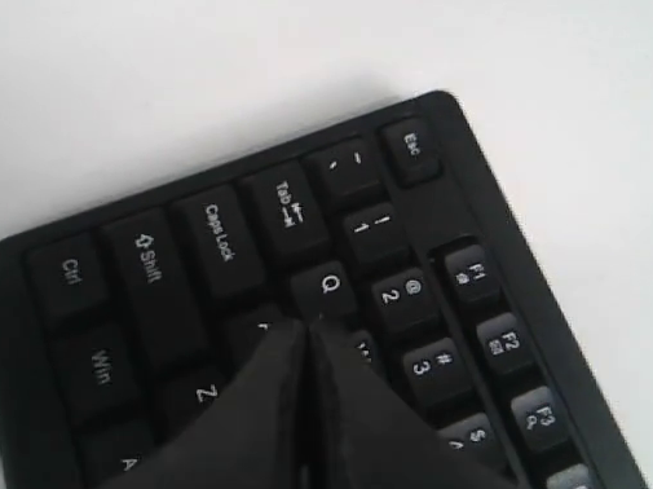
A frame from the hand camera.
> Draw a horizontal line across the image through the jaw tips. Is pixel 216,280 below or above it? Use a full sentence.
In the image, pixel 216,280 is above the jaw tips.
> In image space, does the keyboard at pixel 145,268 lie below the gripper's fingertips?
No.
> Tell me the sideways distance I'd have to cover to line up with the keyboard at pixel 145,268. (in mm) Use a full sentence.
The left/right gap between the gripper fingers and the keyboard at pixel 145,268 measures 39mm left.
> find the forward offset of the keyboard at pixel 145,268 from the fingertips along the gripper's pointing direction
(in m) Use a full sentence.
The fingertips would come level with the keyboard at pixel 145,268 after a forward move of 0.046m.
